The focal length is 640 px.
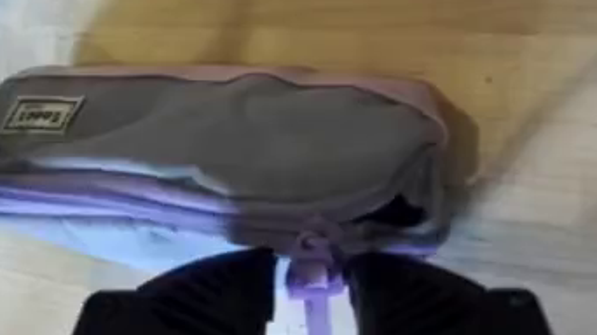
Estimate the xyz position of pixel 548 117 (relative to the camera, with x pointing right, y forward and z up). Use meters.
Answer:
(0.093, 0.239, 0.018)

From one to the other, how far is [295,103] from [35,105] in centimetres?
12.1

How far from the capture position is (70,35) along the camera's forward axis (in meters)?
0.339

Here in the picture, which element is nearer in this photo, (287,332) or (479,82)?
(479,82)

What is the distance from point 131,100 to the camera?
0.269 m

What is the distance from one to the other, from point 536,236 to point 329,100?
9.5cm

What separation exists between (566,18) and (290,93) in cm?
10.4

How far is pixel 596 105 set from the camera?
0.231 metres

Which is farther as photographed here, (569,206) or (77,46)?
(77,46)

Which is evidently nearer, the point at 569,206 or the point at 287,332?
the point at 569,206

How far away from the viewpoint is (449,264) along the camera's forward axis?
257 millimetres

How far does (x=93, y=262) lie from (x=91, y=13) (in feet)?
0.428

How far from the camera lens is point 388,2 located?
0.264m

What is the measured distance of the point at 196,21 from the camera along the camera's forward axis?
1.001 feet

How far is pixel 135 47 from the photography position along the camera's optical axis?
1.055 ft

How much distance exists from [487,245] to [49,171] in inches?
6.60

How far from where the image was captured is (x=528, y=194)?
0.243 meters

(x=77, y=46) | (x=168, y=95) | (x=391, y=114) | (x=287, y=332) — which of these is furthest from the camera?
(x=77, y=46)

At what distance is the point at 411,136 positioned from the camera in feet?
0.729

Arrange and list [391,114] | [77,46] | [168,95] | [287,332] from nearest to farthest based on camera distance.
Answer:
[391,114]
[168,95]
[287,332]
[77,46]

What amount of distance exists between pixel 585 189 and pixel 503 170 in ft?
0.099

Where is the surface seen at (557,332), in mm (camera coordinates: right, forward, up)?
(100, 241, -64)

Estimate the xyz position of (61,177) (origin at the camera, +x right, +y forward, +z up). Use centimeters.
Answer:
(-8.3, 22.6, -0.4)
